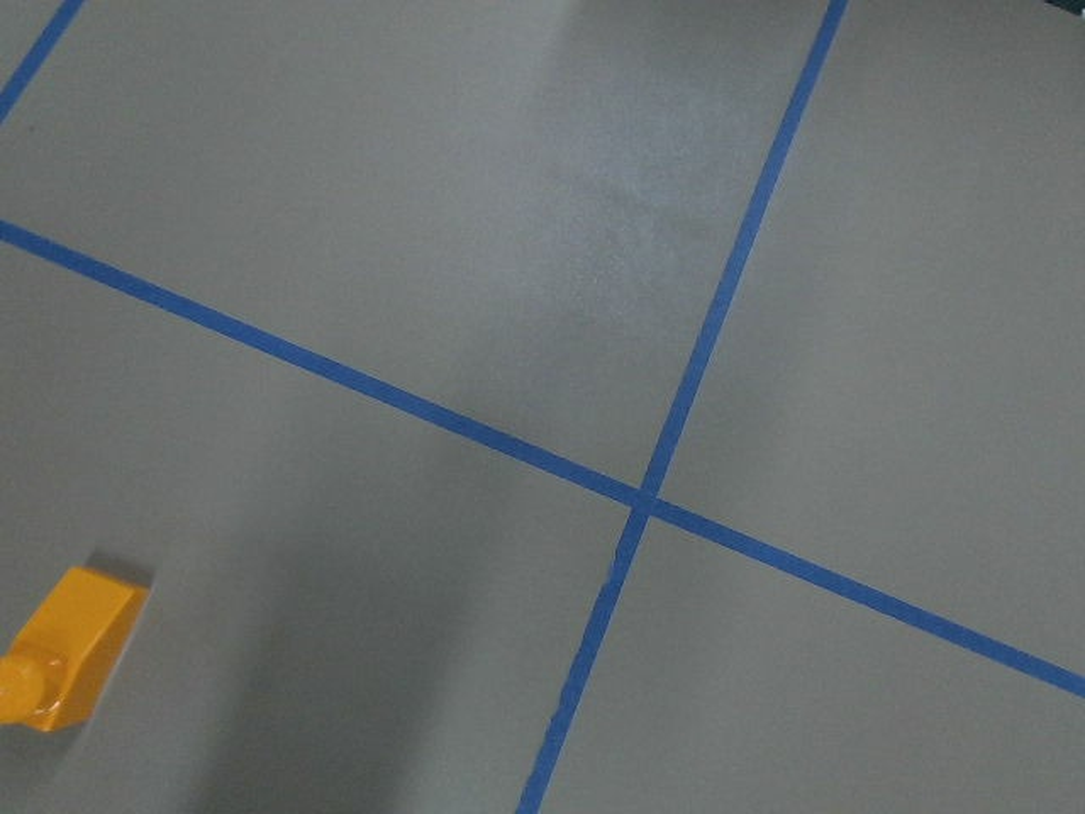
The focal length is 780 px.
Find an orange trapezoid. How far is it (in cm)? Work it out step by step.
Pixel: (68, 648)
Edge pixels: (22, 628), (110, 672)
Size in the image = √((110 - 22)² + (672 - 628)²) = 98 px
Actual size ≈ 4.4 cm
Distance = focal length · actual size / size in the image = 780 · 4.4 / 98 = 35.0 cm
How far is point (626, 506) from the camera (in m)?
0.407
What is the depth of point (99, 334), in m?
0.400
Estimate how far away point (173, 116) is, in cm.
42.9
